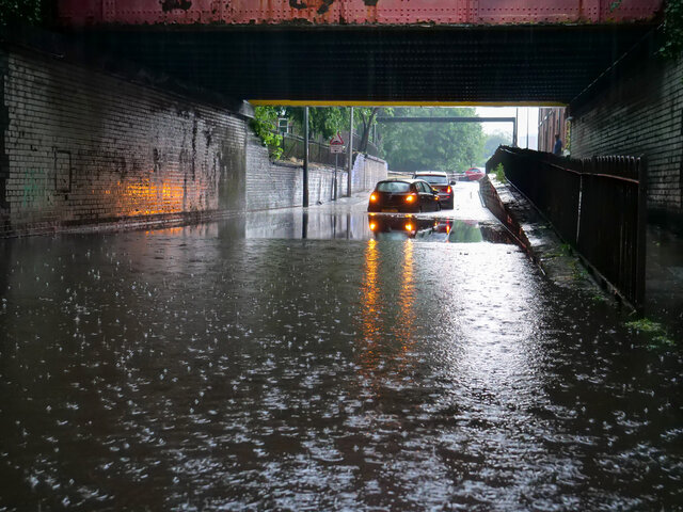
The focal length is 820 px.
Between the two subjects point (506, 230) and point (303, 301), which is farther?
point (506, 230)

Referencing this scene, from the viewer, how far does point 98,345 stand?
6320 mm

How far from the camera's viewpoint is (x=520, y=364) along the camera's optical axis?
18.9ft

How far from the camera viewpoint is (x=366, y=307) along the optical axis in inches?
327

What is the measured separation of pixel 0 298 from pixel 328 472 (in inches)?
242

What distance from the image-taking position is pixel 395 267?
480 inches

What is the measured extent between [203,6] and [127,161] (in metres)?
5.74

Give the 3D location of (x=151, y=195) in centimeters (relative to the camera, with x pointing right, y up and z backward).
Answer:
(-545, 173, -2339)

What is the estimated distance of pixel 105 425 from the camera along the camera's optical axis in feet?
14.0

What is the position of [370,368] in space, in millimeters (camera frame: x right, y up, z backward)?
(202, -775, -5629)

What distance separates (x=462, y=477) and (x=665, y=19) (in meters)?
15.0

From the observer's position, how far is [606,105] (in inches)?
934

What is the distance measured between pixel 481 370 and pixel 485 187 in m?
35.5

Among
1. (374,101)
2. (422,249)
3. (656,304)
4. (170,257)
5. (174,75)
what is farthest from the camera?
(374,101)

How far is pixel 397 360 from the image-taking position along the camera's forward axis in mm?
5906

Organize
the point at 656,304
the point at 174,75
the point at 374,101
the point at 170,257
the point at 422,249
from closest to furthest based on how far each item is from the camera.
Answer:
the point at 656,304
the point at 170,257
the point at 422,249
the point at 174,75
the point at 374,101

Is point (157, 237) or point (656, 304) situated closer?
point (656, 304)

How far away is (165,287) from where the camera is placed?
31.3 ft

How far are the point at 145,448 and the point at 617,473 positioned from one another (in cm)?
218

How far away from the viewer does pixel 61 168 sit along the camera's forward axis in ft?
60.3

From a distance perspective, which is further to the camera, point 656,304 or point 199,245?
point 199,245

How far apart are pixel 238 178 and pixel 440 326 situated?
25.0 m

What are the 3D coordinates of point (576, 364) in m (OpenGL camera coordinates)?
(1.68, -0.77, -5.84)
